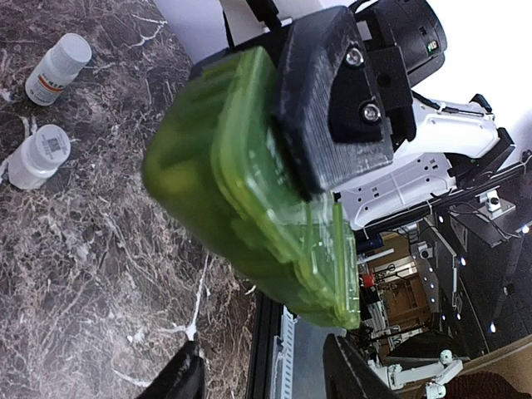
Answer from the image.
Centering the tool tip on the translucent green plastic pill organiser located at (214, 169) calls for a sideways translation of 0.008 meters left.
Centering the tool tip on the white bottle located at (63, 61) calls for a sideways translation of 0.141 meters left.
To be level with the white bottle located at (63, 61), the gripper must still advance 0.115 meters.
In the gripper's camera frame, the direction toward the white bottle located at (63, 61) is up.
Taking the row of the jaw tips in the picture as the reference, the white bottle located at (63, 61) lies above it.
